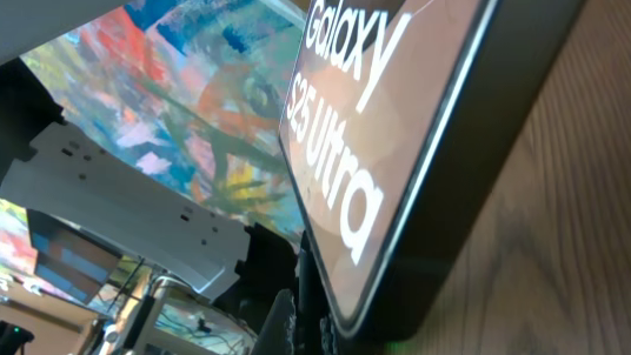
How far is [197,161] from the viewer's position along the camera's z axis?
125.3 cm

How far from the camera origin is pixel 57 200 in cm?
27.4

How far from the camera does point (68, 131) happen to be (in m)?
0.289

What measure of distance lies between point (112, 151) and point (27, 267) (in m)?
1.961

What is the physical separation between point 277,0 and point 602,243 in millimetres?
702

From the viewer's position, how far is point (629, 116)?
0.997 ft

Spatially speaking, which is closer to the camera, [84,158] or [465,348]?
[84,158]

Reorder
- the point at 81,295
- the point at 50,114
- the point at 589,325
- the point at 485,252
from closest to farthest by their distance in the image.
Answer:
the point at 589,325
the point at 50,114
the point at 485,252
the point at 81,295

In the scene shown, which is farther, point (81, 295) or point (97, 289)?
point (81, 295)

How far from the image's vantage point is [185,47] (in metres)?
0.911

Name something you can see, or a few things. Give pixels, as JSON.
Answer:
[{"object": "phone", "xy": [398, 143]}]

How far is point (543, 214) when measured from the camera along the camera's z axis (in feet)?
1.054

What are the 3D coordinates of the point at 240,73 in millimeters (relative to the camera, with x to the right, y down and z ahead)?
(-185, -258, 938)

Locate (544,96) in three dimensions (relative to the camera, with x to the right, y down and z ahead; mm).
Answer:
(227, -80, 386)

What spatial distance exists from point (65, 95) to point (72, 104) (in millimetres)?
31

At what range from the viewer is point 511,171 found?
0.373 metres

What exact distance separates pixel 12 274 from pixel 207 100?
283.2 cm

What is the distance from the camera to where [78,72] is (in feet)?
3.405
